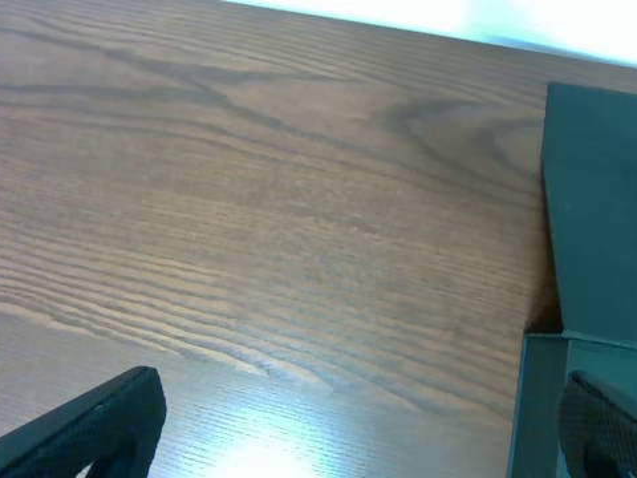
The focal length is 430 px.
pixel (275, 409) distance from lens: 0.37 m
farther from lens, pixel (609, 448) or pixel (140, 170): pixel (140, 170)
pixel (319, 339) depth (from camera): 0.38 m
real distance pixel (339, 202) to pixel (140, 170): 0.20 m
pixel (114, 225) to pixel (319, 339) straight line: 0.22 m
pixel (90, 193) depth (from camera): 0.43 m
range to pixel (114, 225): 0.42 m
